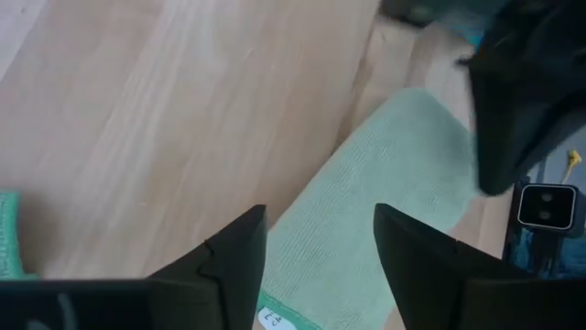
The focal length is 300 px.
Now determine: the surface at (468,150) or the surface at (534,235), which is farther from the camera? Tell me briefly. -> The farther one is the surface at (534,235).
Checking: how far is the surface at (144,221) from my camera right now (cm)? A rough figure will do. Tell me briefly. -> 17 cm from the camera.
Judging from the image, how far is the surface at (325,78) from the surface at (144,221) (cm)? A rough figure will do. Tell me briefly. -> Roughly 15 cm.
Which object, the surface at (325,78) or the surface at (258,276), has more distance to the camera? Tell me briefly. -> The surface at (325,78) is further away.
